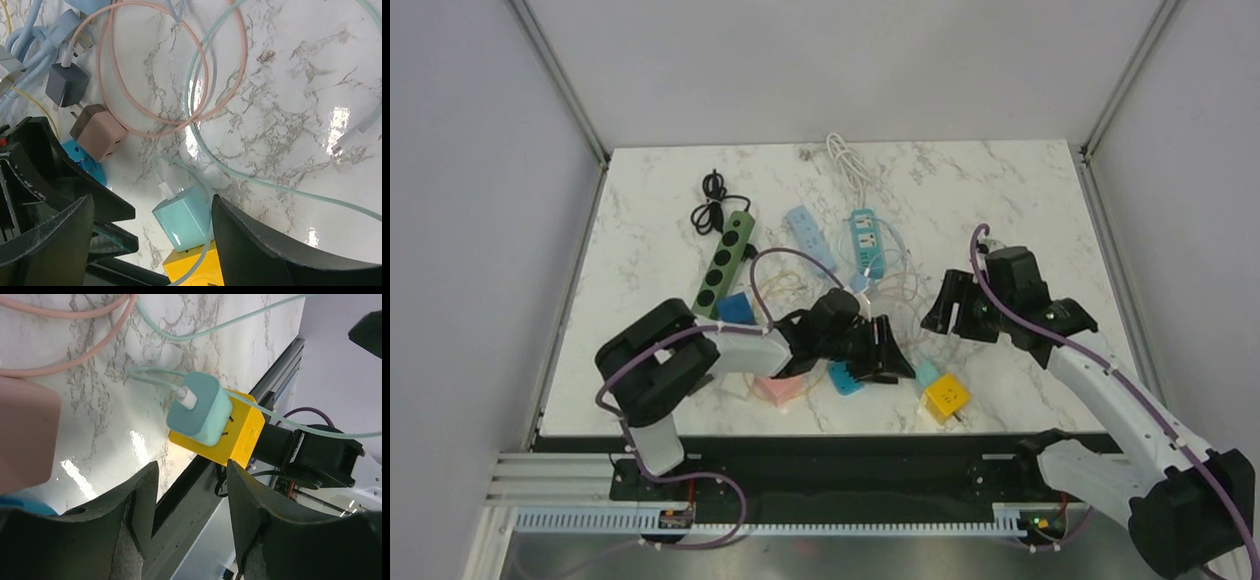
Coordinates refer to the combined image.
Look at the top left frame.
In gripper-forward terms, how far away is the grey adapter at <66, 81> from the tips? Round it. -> around 6 in
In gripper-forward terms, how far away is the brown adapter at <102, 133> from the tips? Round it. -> around 5 in
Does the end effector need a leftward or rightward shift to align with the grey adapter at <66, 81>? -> left
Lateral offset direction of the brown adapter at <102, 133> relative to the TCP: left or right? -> left
